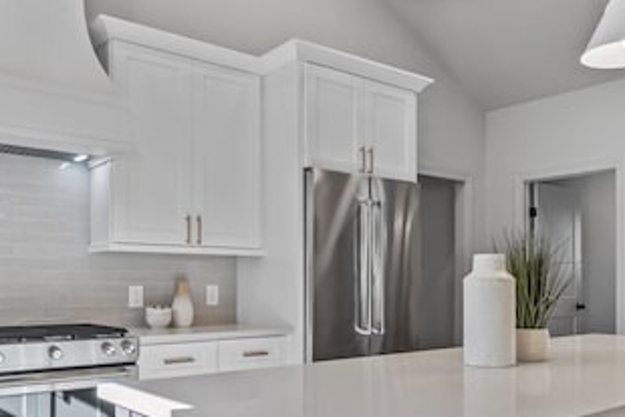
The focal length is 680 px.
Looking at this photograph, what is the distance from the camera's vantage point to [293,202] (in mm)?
3884

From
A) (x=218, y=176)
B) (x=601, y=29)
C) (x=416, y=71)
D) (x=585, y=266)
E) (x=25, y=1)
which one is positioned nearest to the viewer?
(x=601, y=29)

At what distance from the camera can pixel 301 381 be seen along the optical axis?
5.43 ft

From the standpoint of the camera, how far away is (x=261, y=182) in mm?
4121

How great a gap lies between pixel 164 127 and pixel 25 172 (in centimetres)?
74

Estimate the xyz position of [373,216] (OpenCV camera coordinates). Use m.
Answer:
(0.37, 0.06, 4.09)

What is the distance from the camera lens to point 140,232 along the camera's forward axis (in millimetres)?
3573

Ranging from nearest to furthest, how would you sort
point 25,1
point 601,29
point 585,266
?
point 601,29 → point 25,1 → point 585,266

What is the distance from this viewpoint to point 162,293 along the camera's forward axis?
4000 mm

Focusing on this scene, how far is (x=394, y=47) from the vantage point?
5.42 meters

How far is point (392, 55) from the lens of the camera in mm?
5396

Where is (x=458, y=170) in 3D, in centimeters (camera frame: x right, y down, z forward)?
(124, -31, 578)

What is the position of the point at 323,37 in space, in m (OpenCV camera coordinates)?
(0.08, -1.19, 4.99)

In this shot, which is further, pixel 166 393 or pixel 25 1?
pixel 25 1

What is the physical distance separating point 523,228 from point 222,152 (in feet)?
9.69

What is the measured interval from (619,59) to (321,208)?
1.72 m

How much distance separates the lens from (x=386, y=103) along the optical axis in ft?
14.7

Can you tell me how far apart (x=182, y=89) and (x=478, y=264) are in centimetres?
238

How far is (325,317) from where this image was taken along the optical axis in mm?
3817

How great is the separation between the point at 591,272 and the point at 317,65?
3.96 m

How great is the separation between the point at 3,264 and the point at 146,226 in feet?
2.40

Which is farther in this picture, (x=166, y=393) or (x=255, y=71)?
(x=255, y=71)

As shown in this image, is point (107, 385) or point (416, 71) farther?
point (416, 71)
